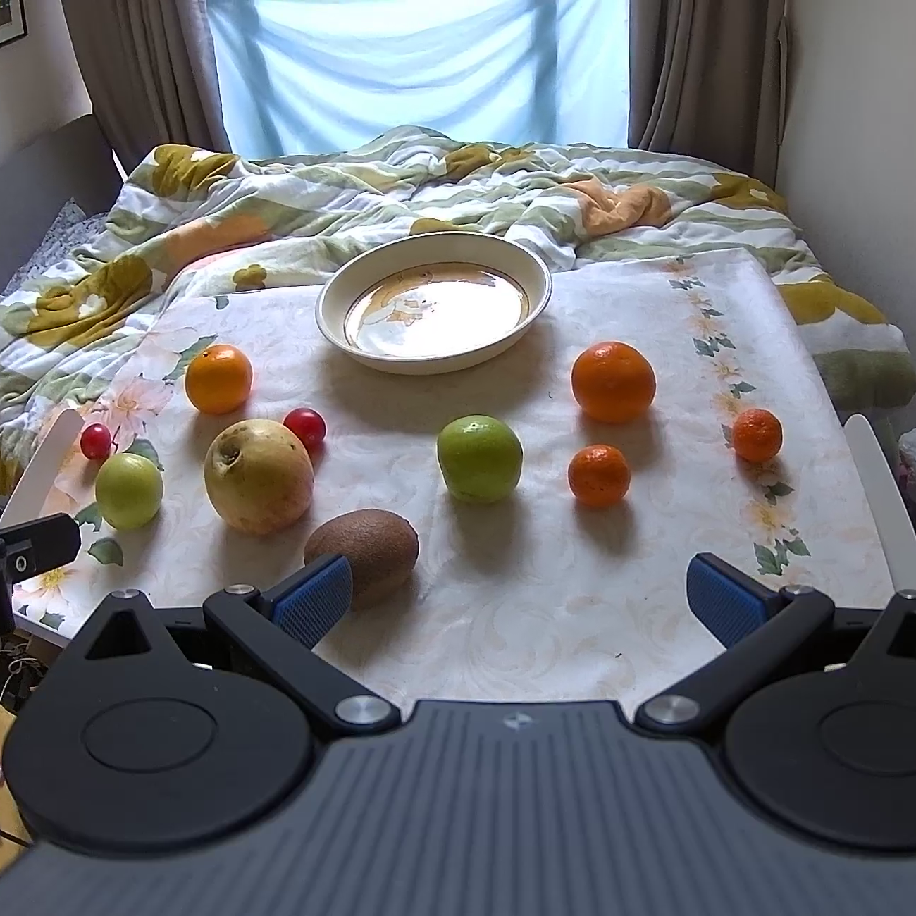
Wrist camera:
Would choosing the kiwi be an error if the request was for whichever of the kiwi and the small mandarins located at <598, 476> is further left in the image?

No

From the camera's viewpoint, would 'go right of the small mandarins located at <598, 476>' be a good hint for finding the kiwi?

No

